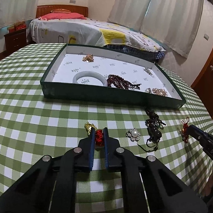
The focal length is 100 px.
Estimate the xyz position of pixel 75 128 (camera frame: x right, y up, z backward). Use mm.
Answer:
(-41, -30, -131)

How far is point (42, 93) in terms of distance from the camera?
0.499 feet

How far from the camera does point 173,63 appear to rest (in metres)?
1.311

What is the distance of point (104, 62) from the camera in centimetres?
28.0

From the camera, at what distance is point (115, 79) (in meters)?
0.216

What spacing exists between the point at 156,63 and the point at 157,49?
0.477 meters

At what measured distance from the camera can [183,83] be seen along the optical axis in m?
0.434

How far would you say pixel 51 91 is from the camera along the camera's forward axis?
0.138m

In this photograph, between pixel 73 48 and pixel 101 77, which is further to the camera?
pixel 73 48

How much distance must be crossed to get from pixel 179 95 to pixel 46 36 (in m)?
1.221

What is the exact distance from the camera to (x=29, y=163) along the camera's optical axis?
80 mm

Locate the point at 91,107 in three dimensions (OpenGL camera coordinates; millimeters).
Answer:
(-25, -2, -161)

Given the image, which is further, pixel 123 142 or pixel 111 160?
pixel 123 142

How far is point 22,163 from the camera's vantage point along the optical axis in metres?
0.075

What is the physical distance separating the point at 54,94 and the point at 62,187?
5.41 inches

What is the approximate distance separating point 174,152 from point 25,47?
2.126ft

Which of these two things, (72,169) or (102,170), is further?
(102,170)
